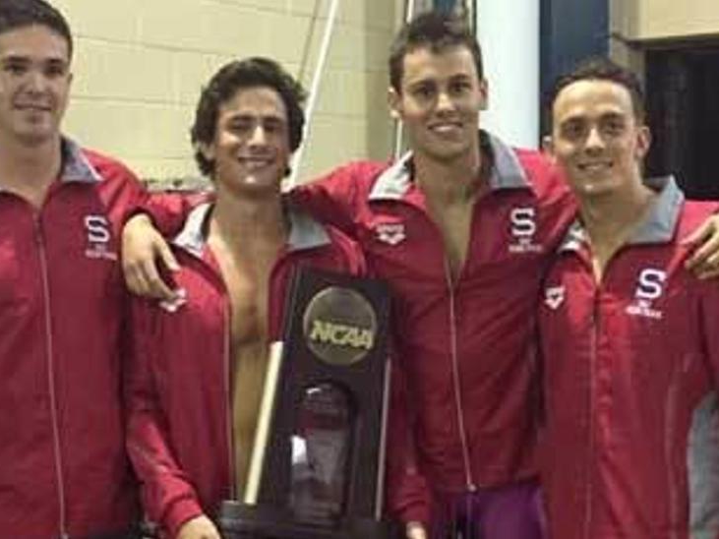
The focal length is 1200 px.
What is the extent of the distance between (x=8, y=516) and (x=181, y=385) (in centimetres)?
37

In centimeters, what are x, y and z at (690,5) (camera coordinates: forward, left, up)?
(561, -152, 122)

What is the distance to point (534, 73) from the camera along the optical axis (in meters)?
4.73

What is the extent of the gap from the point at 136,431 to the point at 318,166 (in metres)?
2.54

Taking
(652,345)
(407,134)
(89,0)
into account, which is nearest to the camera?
(652,345)

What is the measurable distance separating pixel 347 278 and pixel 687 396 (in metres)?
0.58

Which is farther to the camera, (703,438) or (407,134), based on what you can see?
(407,134)

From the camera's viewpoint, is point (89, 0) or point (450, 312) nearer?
point (450, 312)

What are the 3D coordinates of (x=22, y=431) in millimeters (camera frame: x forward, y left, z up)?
(2005, 568, -272)

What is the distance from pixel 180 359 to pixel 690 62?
4.66 metres

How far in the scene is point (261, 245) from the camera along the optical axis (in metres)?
2.11

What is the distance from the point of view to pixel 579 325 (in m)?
1.97

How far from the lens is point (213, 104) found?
2102 mm

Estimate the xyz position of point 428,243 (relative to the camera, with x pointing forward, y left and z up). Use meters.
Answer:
(2.15, -0.12, 0.05)

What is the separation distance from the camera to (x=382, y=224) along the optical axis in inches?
86.5

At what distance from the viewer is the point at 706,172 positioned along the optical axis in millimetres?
6397

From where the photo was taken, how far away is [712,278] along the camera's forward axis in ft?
6.16

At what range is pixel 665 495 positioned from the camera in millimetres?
1934

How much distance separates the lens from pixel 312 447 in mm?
2039

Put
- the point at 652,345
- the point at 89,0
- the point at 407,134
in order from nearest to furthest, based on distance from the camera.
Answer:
1. the point at 652,345
2. the point at 407,134
3. the point at 89,0

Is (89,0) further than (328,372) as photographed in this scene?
Yes

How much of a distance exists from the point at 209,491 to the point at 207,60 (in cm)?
221

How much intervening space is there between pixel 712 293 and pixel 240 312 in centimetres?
77
